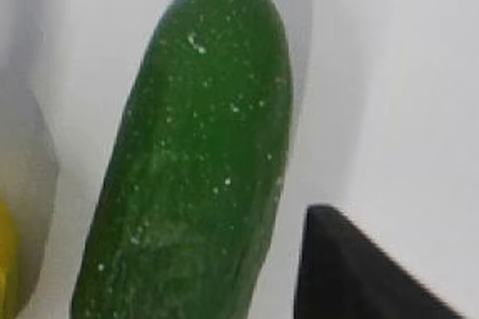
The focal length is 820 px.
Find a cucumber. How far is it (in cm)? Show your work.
Location: (181, 231)
Opposite edges: (87, 243), (251, 293)
Size in the image = sqrt((251 - 87)**2 + (293 - 243)**2) = 171 px
Actual size ~ 4.0 cm
Distance = focal length * actual size / size in the image = 820 * 4.0 / 171 = 19.2 cm
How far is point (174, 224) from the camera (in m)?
0.18
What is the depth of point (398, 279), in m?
0.10
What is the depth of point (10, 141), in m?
0.23
